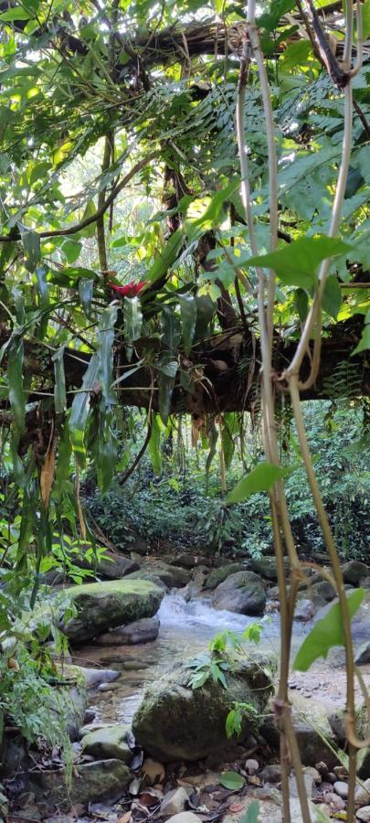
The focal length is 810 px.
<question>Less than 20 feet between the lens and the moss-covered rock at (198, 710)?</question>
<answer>Yep</answer>
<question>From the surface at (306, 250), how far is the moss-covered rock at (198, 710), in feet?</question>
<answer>About 10.1 feet</answer>
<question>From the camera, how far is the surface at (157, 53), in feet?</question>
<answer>About 10.8 feet</answer>
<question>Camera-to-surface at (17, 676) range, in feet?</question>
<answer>About 11.4 feet</answer>
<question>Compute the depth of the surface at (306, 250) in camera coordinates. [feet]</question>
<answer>About 4.9 feet</answer>
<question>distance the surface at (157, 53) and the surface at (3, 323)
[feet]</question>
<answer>About 4.3 feet</answer>
